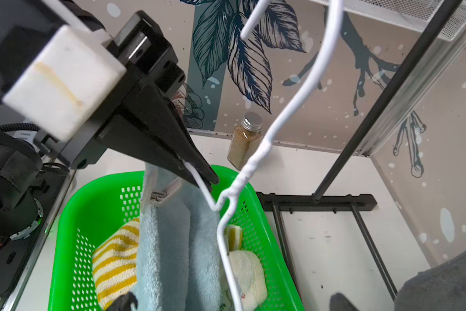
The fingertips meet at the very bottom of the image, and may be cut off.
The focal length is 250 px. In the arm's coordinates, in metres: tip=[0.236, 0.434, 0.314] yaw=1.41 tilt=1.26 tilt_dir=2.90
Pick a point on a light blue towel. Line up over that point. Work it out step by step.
Light blue towel: at (170, 272)
Going straight down, the gripper lands: below the image
Offset right in the image ≈ -0.027 m
Offset up in the image ≈ 0.073 m
Image right, in the arm's axes = (cos(yaw), sin(yaw)) = (cos(1.41), sin(1.41)) = (0.160, 0.987)
Image up, in the arm's axes = (-sin(yaw), cos(yaw)) = (-0.987, 0.160)
Move = offset right × image right + offset up × image up = -0.027 × (0.160, 0.987) + 0.073 × (-0.987, 0.160) = (-0.076, -0.015) m
Target = tip + move = (0.236, 0.434) + (-0.076, -0.015) = (0.160, 0.419) m
Length of the move = √((-0.076)² + (-0.015)²) = 0.077 m
Lined up already (within 0.02 m)? 0.077 ≥ 0.02, so no
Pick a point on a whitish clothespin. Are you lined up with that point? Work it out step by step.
Whitish clothespin: at (162, 195)
Going straight down, the gripper lands: below the image
Offset right in the image ≈ -0.046 m
Offset up in the image ≈ 0.114 m
Image right, in the arm's axes = (cos(yaw), sin(yaw)) = (cos(1.41), sin(1.41)) = (0.160, 0.987)
Image up, in the arm's axes = (-sin(yaw), cos(yaw)) = (-0.987, 0.160)
Move = offset right × image right + offset up × image up = -0.046 × (0.160, 0.987) + 0.114 × (-0.987, 0.160) = (-0.120, -0.027) m
Target = tip + move = (0.236, 0.434) + (-0.120, -0.027) = (0.116, 0.407) m
Length of the move = √((-0.120)² + (-0.027)²) = 0.123 m
Lined up (within 0.02 m)? 0.123 ≥ 0.02, so no
